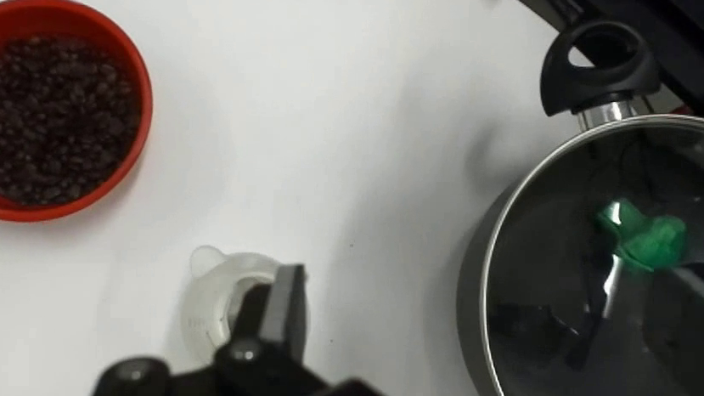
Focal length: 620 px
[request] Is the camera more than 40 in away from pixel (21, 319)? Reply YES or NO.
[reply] NO
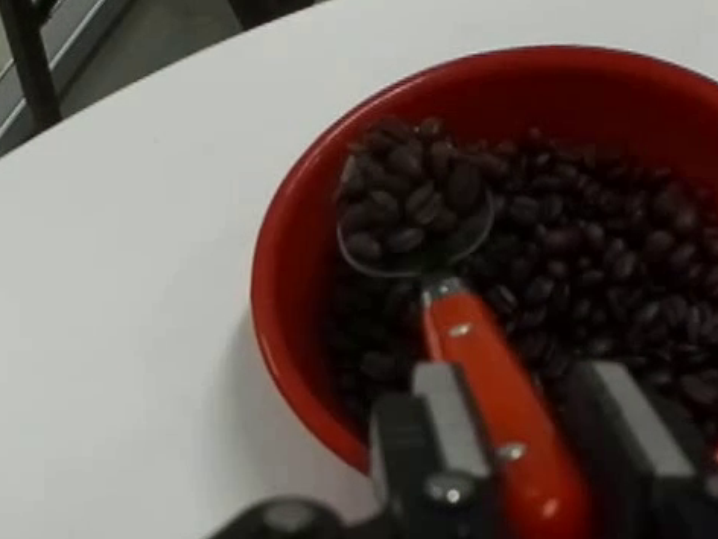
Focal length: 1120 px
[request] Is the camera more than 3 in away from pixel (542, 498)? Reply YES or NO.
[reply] YES
